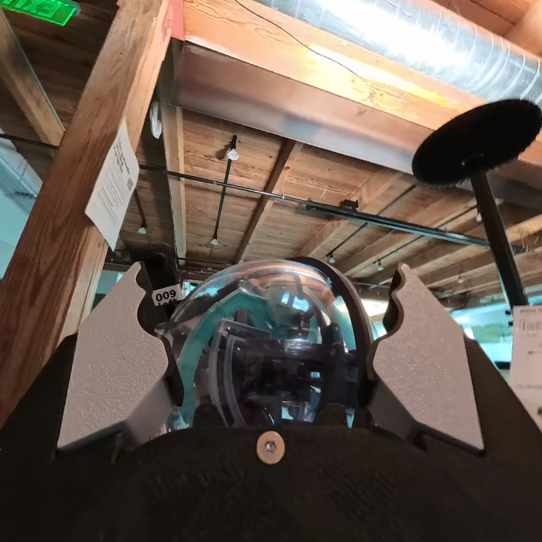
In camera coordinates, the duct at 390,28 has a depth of 125.9 cm.
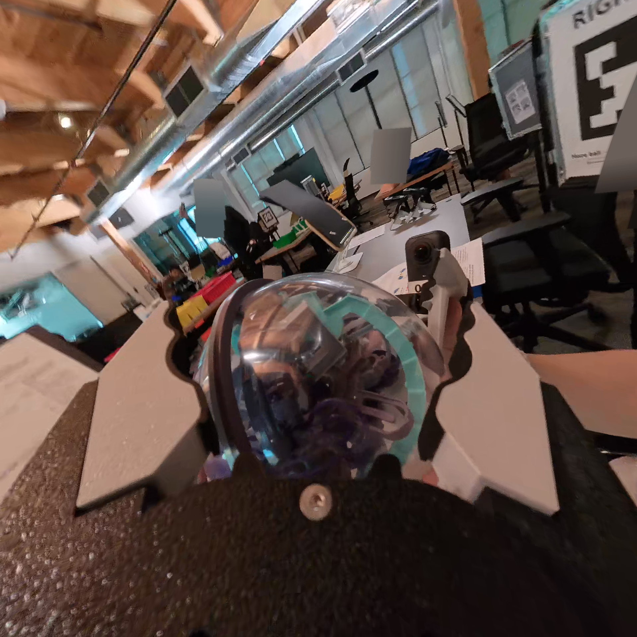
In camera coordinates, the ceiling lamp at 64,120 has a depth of 330.1 cm.
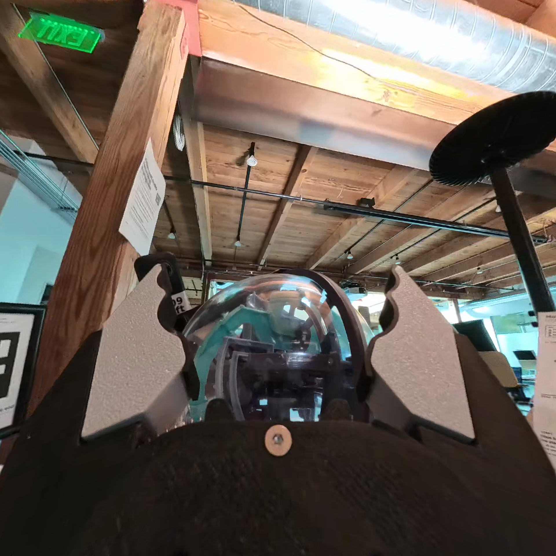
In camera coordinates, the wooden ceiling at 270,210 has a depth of 401.2 cm.
